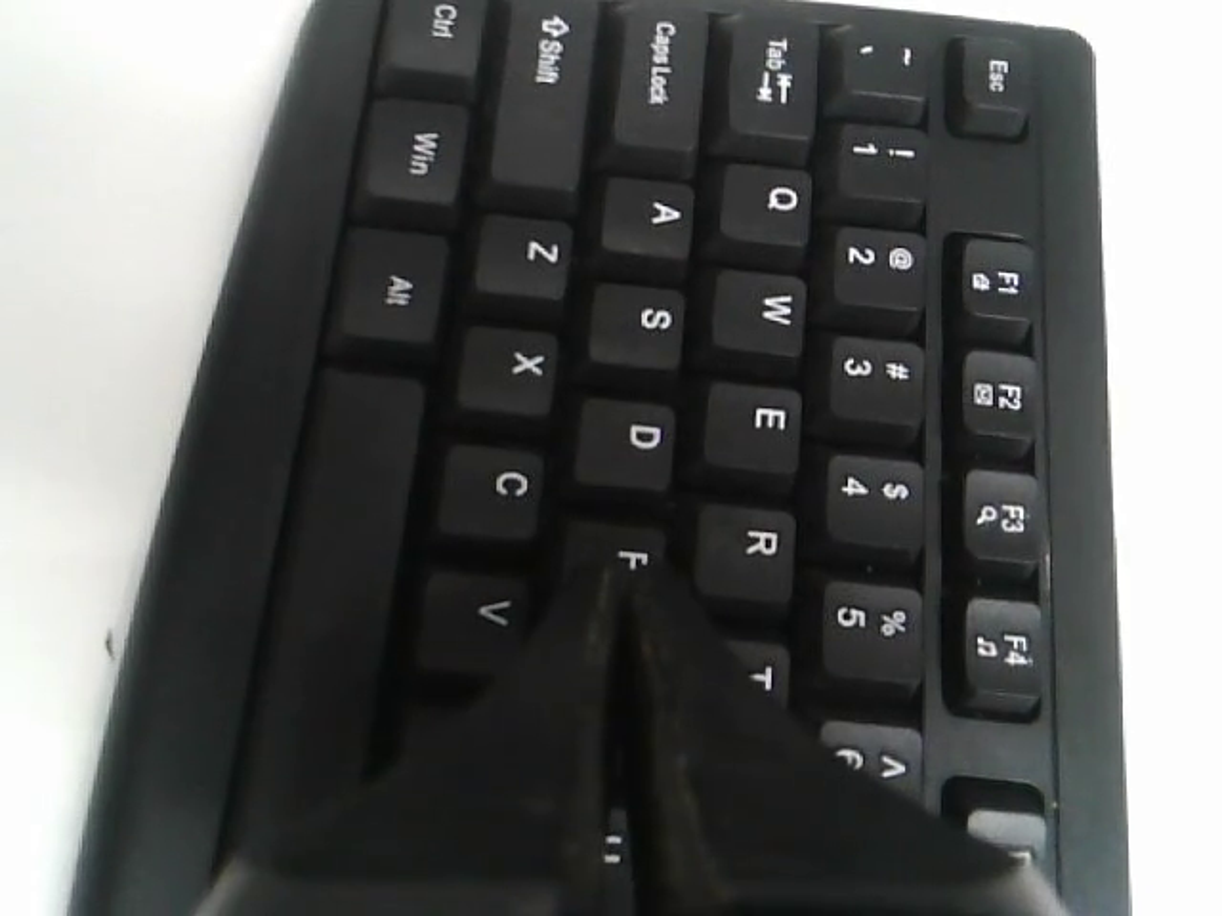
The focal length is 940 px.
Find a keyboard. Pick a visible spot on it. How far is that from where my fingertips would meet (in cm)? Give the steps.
Where the fingertips would meet: pixel (622, 683), depth ≈ 12.0 cm
Keyboard: pixel (715, 287), depth ≈ 15.1 cm
Forward = object depth − fingertip depth = 15.1 − 12.0 = 3.1 cm
Right of the fingertips ≈ 1.5 cm
Down from the fingertips ≈ -5.5 cm
Total distance = √(forward² + right² + down²) = √(3.1² + 1.5² + (-5.5)²) = 6.5 cm
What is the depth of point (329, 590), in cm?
13.6
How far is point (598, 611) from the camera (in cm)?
10.1
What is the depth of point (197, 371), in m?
0.162
